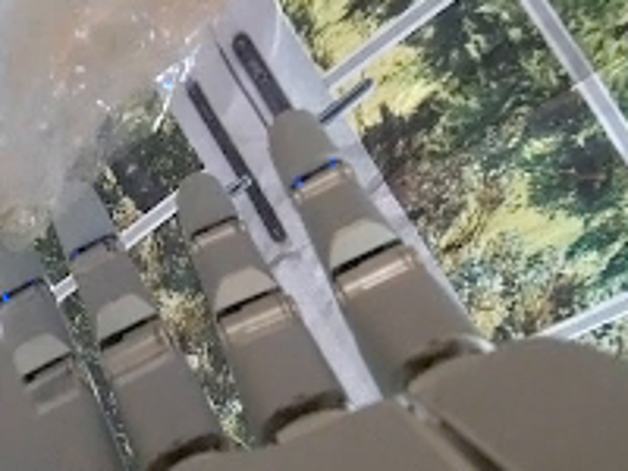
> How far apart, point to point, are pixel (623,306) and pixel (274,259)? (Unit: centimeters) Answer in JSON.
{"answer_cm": 20.7}
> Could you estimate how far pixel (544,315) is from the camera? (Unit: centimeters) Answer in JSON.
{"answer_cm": 49.2}
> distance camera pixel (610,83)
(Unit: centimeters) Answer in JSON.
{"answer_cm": 45.8}
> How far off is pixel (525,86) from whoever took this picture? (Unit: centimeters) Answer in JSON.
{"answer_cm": 46.7}
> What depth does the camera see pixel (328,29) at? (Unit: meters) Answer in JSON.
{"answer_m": 0.483}
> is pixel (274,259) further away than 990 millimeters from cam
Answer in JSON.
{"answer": false}
